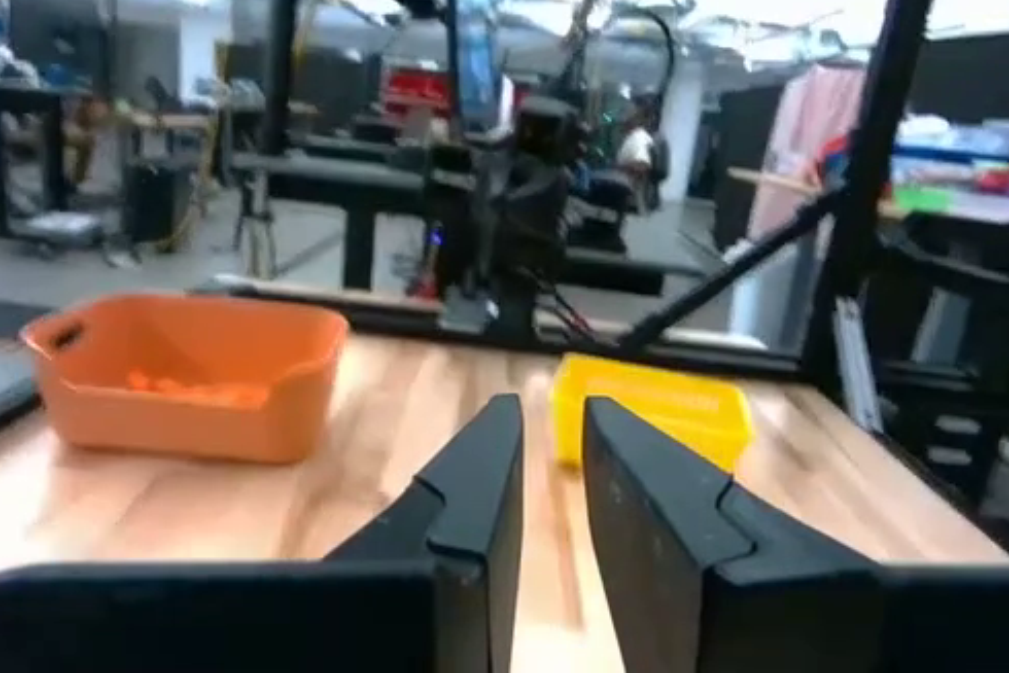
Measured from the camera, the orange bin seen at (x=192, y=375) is 56.7 cm away.
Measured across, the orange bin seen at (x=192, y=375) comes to 18.9 cm.
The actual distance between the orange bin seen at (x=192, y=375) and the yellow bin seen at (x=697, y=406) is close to 43.5 cm.
